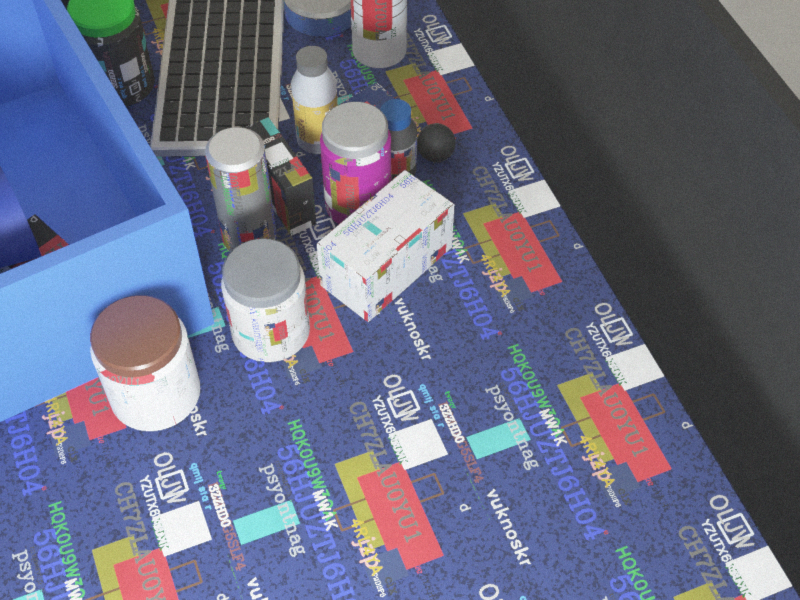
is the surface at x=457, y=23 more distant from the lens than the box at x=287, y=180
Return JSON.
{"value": true}

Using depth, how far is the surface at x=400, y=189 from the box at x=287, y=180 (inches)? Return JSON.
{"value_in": 4.2}

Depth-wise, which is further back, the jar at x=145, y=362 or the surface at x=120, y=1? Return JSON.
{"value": "surface at x=120, y=1"}

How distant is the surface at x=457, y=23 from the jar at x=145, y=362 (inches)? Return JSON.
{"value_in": 36.0}

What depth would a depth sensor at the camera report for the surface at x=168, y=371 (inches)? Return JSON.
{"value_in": 38.8}

